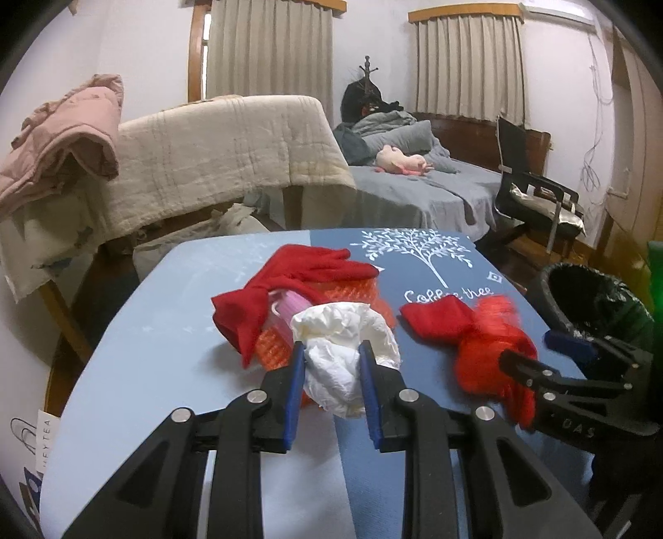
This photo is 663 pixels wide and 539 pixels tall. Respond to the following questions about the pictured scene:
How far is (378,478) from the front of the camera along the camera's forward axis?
5.06 inches

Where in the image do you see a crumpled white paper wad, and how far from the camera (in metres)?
(346, 353), 0.113 metres

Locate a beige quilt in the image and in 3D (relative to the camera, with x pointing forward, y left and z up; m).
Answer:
(224,158), at (0.537, 0.267, 0.309)

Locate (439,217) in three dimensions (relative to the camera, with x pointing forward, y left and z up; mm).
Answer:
(923, -428, 261)

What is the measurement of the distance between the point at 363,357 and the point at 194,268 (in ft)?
1.116

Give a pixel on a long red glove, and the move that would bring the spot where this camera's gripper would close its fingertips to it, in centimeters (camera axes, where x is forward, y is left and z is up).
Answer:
(307,272), offset (7.0, 1.9, 4.3)

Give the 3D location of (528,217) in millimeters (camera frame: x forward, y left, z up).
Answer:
(1011, -1042, 345)

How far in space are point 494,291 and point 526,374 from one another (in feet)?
0.707

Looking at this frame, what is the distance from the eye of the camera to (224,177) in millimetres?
560

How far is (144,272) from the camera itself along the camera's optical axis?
129.9 centimetres

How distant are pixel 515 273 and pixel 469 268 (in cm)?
131.1

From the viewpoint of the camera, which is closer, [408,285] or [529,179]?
[408,285]

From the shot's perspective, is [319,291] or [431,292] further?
[431,292]

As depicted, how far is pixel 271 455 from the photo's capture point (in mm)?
143

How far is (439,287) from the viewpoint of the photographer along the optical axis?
31.2 centimetres

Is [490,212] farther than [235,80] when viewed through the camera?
No

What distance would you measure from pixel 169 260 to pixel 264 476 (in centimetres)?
38.9

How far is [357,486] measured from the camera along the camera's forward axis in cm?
12.5

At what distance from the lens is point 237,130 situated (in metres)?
0.518

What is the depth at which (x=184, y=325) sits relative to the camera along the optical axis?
25.0cm
